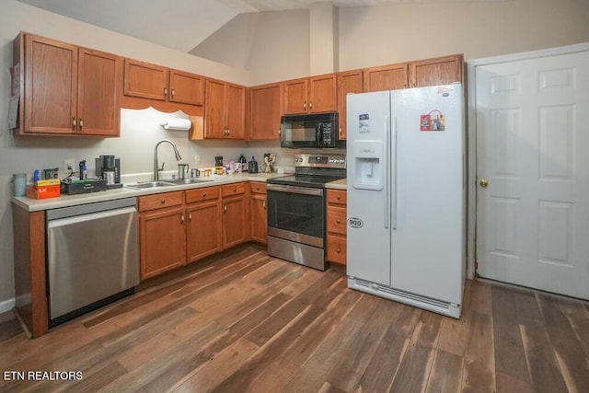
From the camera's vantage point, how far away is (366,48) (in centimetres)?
354

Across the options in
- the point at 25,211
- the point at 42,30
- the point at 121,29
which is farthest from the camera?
the point at 121,29

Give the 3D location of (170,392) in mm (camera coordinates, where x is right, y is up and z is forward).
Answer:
(-631, -1000, 1567)

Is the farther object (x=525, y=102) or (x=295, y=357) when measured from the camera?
(x=525, y=102)

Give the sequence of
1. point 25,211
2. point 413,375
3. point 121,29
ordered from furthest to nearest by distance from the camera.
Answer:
point 121,29
point 25,211
point 413,375

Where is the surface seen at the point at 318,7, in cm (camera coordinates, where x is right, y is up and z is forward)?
(28, 220, 358)

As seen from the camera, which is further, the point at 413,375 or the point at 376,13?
the point at 376,13

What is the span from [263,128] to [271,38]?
4.20 feet

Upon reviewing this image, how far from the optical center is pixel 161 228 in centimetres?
280

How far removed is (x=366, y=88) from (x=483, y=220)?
68.4 inches

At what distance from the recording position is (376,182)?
259 cm

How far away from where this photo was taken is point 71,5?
2.62 metres

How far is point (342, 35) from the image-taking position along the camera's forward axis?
144 inches

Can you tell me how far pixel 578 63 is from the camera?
2404 mm

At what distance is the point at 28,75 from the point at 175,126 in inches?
53.3

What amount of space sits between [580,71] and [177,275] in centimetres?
389

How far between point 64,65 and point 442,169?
2.99 metres

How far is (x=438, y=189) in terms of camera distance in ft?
7.55

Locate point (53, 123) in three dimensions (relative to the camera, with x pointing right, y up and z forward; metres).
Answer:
(-1.85, 0.56, 2.36)

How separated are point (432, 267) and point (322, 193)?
1224 millimetres

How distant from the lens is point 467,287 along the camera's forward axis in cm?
279

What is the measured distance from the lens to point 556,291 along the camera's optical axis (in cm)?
261

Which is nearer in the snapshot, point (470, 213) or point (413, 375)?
point (413, 375)
